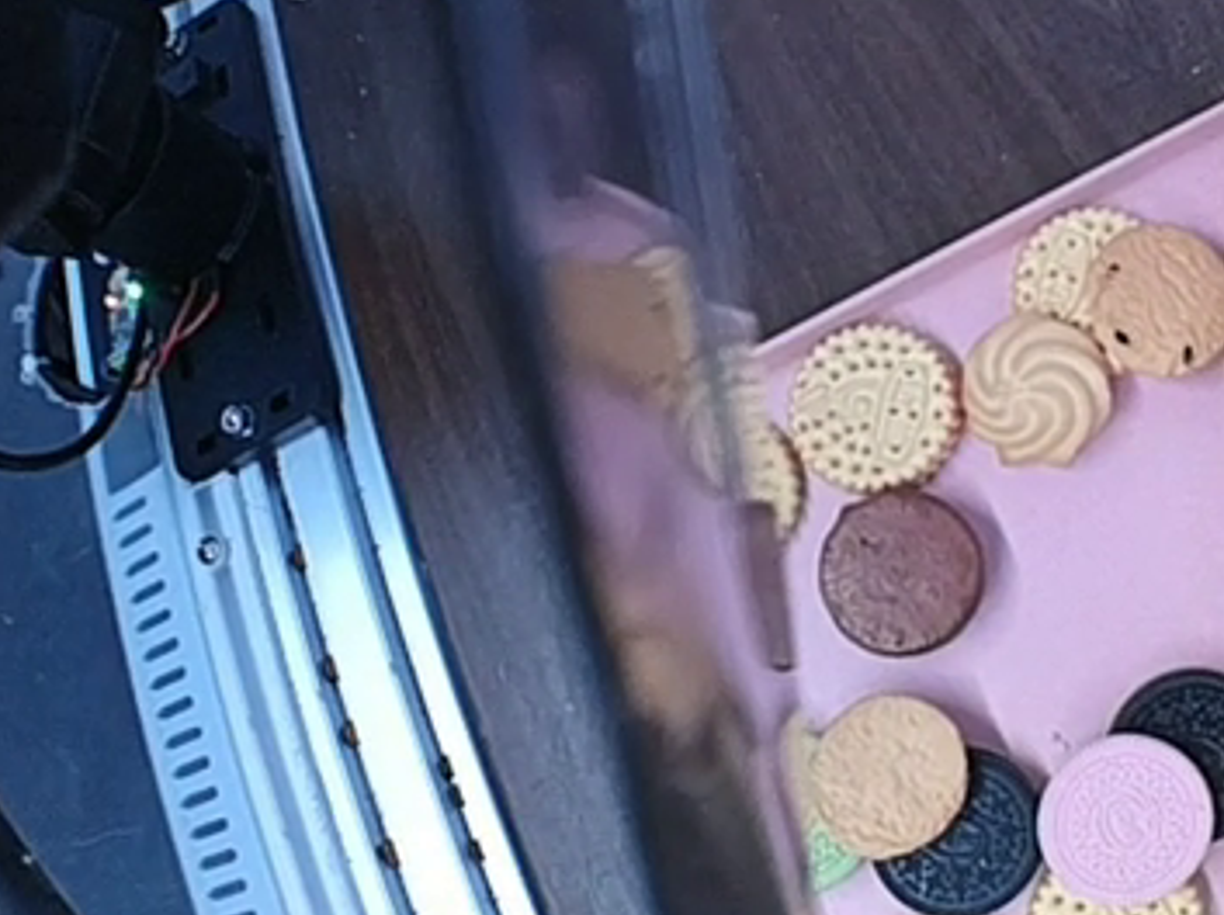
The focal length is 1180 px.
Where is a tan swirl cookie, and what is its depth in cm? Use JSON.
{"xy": [1035, 379], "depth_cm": 30.5}
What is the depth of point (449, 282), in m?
0.386
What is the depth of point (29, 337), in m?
0.426
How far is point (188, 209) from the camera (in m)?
0.371
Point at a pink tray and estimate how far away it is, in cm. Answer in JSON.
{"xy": [1118, 570], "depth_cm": 30.3}
